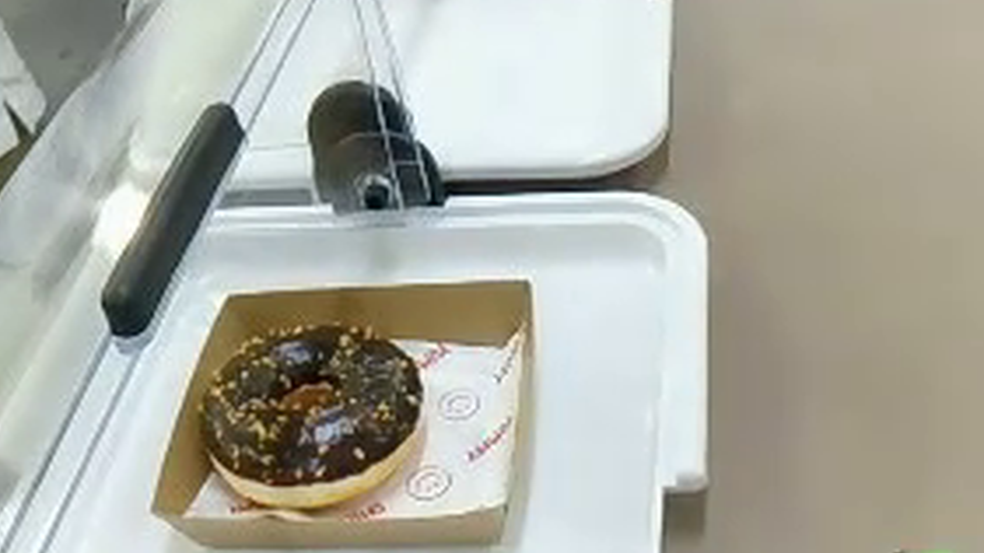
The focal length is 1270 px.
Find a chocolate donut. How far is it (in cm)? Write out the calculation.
Location: (309, 418)
Edge pixels: (201, 418), (418, 418)
Apparent span = 418 - 201 = 217 px
Actual span ≈ 8.9 cm
Distance = focal length * actual span / apparent span = 1270 * 8.9 / 217 = 52.1 cm
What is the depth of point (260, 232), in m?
0.636
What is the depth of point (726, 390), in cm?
53.1
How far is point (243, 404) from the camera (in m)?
0.516
